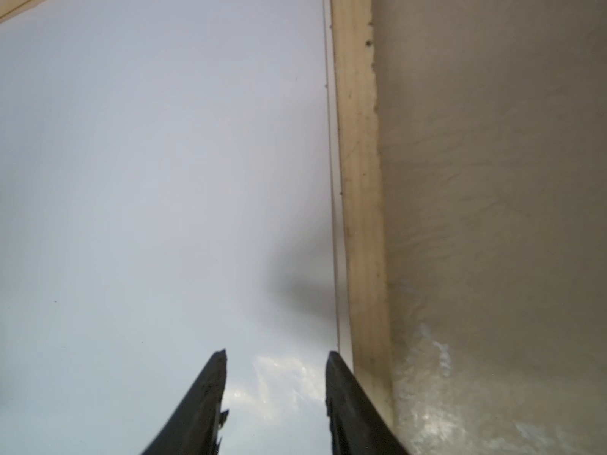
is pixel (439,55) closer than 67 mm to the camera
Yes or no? no
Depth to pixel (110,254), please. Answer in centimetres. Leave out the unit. 15.6
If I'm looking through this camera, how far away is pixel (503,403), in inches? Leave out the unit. 4.5
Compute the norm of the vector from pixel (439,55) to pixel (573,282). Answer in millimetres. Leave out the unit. 98
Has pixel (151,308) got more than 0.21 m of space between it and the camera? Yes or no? no
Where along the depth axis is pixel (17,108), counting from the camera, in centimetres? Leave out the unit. 17.8
